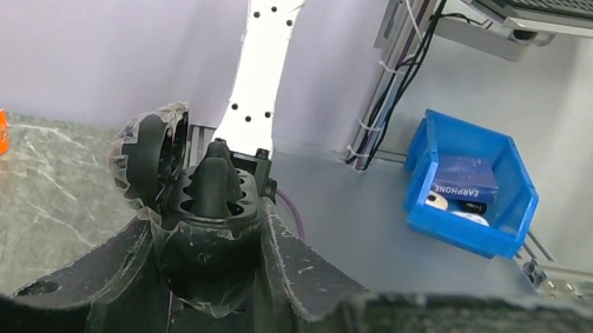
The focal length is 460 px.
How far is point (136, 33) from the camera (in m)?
0.73
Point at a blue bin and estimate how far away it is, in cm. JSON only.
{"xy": [521, 197], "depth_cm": 66.6}
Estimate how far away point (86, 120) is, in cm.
80.6
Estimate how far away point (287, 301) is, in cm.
3.4
